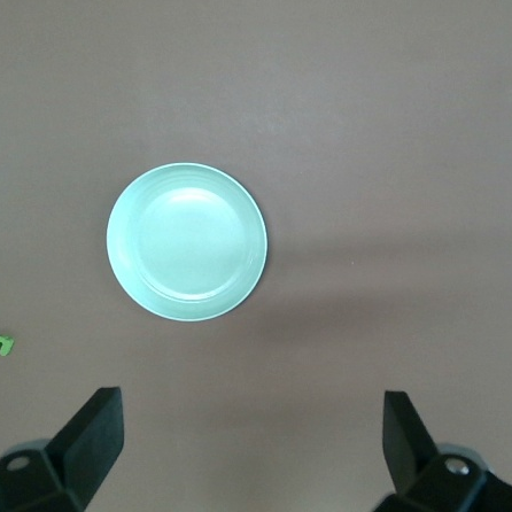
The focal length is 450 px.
estimated depth of the green plate (cm): 56.9
breadth of the green plate (cm): 20.0
